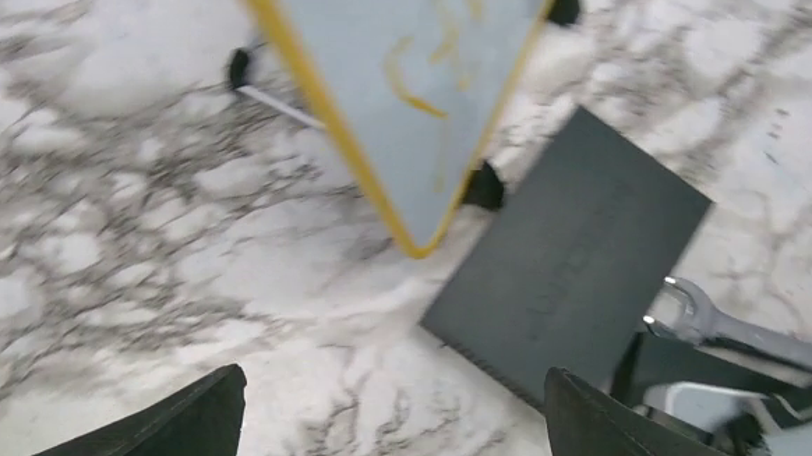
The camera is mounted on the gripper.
- How far left or right of the fingertips is the open-ended wrench? In centimetres, please.
- right by 17cm
- How far past the fingertips, in the pointing direction, is the open-ended wrench? In centimetres, please.
- approximately 12cm
- Do you know how far the fingertips are from the whiteboard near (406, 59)? In centimetres, please.
- approximately 13cm
